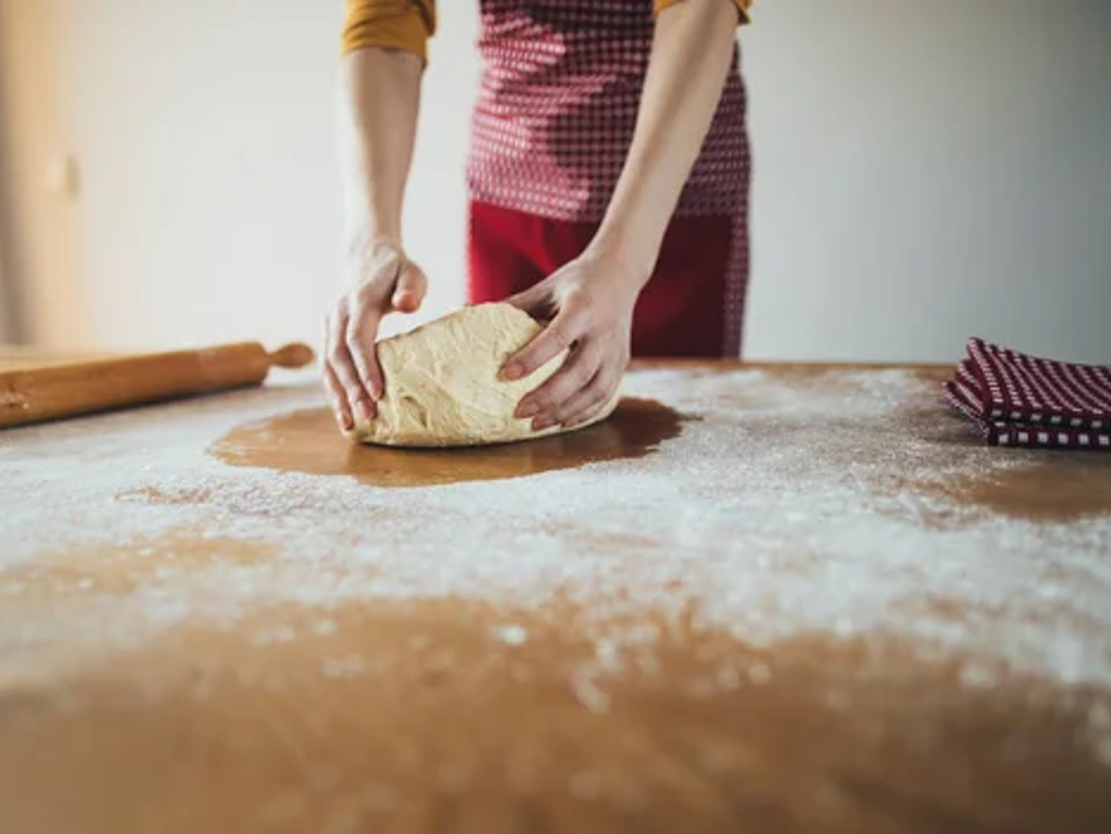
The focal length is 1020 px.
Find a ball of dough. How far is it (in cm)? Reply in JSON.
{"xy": [459, 383], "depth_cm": 73.7}
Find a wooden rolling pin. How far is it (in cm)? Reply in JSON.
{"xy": [58, 390], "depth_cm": 86.1}
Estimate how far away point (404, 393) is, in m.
0.74
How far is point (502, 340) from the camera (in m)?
0.75
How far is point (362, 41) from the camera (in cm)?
101.9
